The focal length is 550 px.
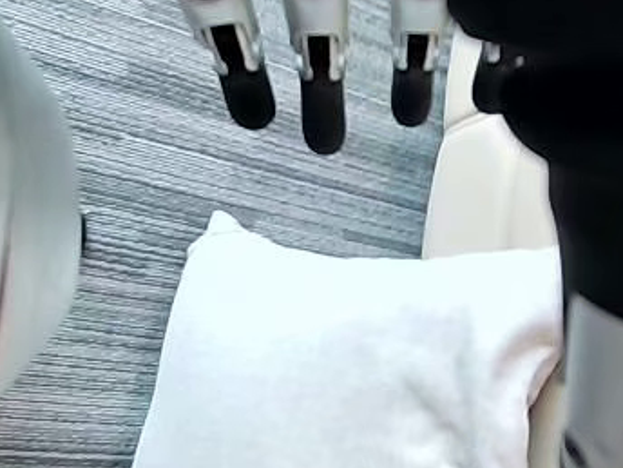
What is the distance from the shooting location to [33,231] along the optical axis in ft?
0.504

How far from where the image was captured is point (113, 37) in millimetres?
565

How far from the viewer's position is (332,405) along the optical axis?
371 mm

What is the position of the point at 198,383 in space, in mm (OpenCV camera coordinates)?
(-87, 117, 447)

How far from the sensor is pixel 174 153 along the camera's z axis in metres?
0.581

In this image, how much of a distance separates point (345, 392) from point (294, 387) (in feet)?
0.131

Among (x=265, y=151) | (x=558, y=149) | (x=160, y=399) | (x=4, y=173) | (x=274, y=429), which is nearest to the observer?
(x=558, y=149)

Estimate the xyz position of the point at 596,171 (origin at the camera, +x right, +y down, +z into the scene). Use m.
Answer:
(0.031, -0.007, 0.058)

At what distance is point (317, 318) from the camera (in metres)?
0.405

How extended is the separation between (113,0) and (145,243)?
0.779 feet

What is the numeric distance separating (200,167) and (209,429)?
0.900 ft

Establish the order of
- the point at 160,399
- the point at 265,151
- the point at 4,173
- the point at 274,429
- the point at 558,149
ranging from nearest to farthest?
the point at 558,149
the point at 4,173
the point at 274,429
the point at 160,399
the point at 265,151

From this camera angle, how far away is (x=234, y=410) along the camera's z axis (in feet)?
1.350

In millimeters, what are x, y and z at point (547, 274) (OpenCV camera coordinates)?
(151, 26, 339)

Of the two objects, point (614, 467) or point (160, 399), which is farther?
point (160, 399)

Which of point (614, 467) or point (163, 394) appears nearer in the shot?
point (614, 467)

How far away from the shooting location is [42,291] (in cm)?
16.1

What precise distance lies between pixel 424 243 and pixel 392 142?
0.441 ft

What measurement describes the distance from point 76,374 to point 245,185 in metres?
0.240

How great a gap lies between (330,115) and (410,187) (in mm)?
511

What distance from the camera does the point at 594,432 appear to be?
0.078 metres

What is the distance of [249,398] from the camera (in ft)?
1.341

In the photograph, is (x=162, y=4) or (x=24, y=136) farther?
(x=162, y=4)
